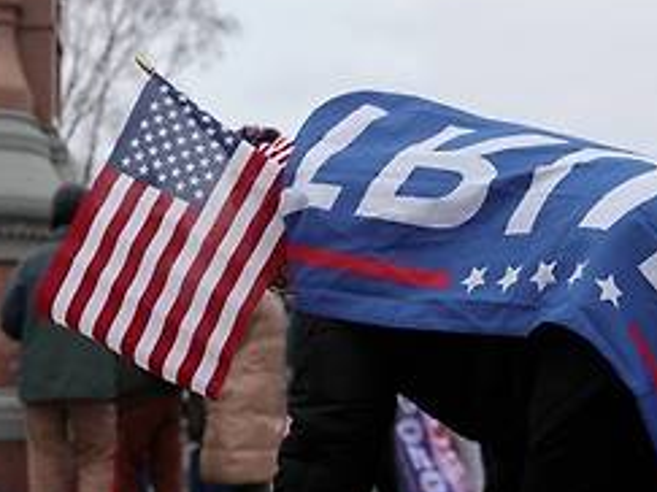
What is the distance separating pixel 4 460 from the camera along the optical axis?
13499 mm

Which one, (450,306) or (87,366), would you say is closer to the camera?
(450,306)

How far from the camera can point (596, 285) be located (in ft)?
11.4

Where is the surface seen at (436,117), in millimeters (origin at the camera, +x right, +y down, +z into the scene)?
(224, -266, 4059)

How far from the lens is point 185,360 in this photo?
426cm

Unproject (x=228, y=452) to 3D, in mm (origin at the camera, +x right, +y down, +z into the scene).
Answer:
(-523, 1079, 10328)

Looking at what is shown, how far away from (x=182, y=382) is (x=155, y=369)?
0.07 m

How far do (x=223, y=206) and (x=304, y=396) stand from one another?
2.02ft

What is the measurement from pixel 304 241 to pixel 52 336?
5827 mm

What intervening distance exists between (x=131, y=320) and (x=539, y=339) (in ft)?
3.51

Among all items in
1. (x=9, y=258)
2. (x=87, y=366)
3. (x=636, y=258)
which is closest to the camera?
(x=636, y=258)

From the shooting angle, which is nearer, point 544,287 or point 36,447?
point 544,287

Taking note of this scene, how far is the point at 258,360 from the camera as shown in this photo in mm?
10588

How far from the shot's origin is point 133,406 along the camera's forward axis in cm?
1005

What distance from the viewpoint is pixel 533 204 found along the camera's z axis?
3744 millimetres

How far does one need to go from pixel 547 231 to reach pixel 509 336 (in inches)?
8.2

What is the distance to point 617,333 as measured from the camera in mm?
3449

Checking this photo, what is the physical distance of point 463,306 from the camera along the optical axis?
3653 mm

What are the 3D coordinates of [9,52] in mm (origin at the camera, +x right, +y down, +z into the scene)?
(-2435, -1473, 14898)

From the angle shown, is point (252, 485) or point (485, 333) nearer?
point (485, 333)

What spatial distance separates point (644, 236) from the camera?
355 cm

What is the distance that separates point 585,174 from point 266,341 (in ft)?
22.9

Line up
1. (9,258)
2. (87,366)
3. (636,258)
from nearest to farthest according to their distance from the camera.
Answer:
(636,258) → (87,366) → (9,258)
